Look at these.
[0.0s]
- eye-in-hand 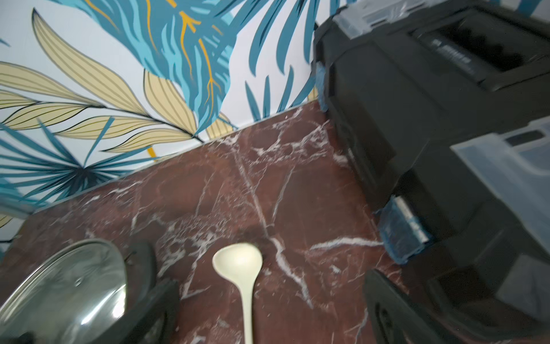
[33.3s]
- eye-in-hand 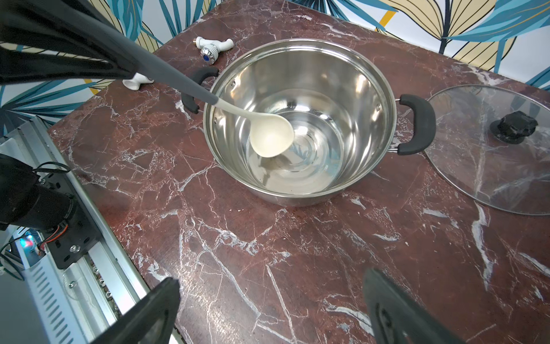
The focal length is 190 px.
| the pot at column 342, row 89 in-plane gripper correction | Right by 11.9 cm, up by 5.4 cm |
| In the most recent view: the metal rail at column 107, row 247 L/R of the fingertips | Left |
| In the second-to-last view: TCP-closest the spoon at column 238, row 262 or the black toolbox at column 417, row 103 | The black toolbox |
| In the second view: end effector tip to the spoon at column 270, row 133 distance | 25.8 cm |
